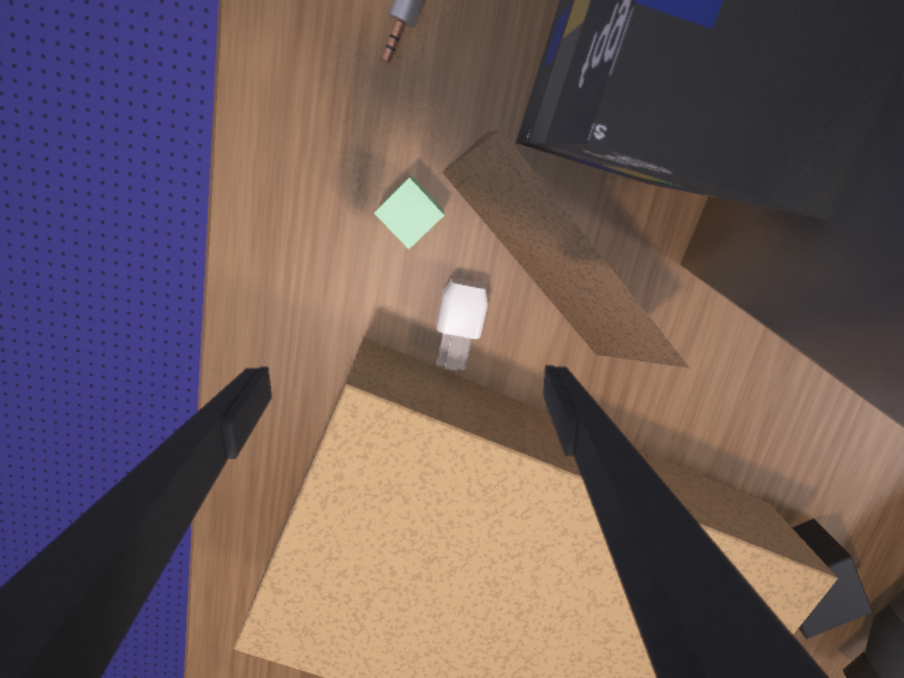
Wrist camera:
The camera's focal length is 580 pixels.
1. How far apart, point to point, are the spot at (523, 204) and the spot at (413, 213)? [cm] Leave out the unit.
4.1
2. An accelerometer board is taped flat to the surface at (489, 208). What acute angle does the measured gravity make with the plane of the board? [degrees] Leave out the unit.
23
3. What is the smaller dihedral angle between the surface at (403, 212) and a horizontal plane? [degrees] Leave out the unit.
0
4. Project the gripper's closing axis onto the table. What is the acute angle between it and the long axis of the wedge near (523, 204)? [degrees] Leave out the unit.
49
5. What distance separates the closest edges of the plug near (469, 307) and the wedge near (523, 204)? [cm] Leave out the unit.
1.6
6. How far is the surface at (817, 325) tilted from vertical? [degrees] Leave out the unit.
12
